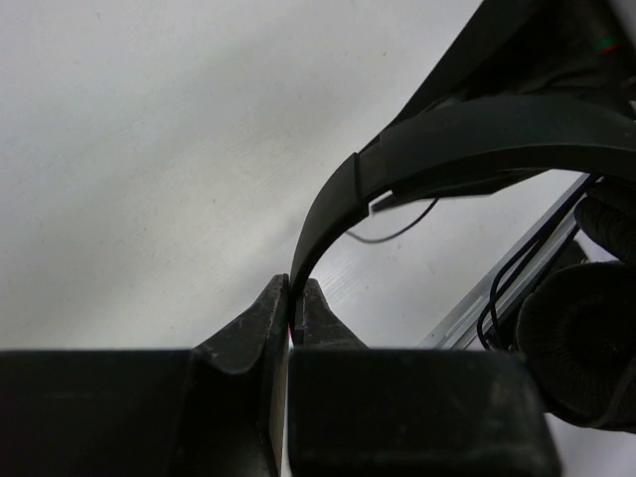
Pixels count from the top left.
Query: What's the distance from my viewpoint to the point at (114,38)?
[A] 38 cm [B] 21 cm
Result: A
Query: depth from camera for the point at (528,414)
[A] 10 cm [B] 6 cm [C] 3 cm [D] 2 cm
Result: C
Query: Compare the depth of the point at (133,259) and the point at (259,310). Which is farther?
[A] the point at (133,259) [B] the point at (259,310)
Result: A
